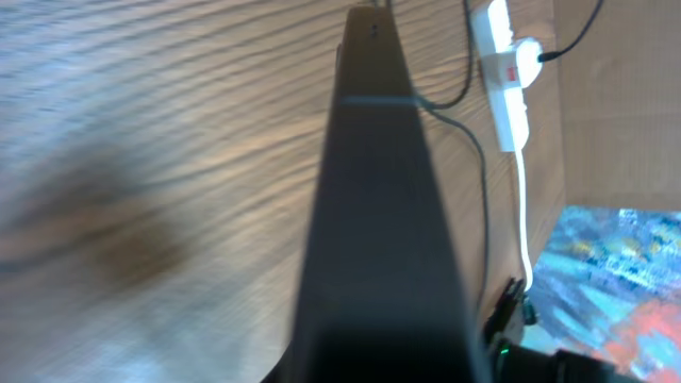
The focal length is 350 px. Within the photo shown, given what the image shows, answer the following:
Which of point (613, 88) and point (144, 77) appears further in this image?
point (613, 88)

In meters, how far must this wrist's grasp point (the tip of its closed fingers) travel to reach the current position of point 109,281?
0.127

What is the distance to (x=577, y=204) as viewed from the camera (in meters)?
0.840

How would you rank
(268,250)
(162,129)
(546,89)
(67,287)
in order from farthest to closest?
(546,89) > (268,250) > (162,129) > (67,287)

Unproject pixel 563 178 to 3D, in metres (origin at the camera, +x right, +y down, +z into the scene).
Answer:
(0.518, -0.033, 0.800)

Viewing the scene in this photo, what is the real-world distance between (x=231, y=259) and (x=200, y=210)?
0.117 feet

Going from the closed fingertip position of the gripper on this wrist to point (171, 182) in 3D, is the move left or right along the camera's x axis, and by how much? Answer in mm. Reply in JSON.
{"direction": "left", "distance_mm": 88}

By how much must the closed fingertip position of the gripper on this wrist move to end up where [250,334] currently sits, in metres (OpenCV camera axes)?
(-0.056, 0.056, 0.122)

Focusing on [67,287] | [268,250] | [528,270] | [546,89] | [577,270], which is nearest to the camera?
[67,287]

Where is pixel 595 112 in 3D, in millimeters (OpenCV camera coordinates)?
(545, -172, 734)

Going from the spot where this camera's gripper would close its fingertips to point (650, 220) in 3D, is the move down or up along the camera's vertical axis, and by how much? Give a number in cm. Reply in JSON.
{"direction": "down", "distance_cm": 3.0}

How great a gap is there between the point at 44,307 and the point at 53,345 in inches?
0.68

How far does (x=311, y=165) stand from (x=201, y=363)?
141mm

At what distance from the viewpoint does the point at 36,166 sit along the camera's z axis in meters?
0.142

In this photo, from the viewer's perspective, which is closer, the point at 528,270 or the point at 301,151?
the point at 301,151

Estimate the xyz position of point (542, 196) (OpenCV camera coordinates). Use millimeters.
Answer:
(392, 8, 672)

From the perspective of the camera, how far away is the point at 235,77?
20.4 cm

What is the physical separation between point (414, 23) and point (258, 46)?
0.187 meters

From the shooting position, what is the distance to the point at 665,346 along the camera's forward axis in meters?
0.872

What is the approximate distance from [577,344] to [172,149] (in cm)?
18.3

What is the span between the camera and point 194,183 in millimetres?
189

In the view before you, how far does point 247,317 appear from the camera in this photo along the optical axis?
0.706 ft

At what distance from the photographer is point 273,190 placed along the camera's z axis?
0.226 m

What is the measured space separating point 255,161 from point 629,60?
0.799 metres

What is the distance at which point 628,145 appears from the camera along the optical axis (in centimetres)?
72.3

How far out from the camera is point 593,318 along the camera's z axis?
956mm

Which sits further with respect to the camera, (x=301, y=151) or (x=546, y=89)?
(x=546, y=89)
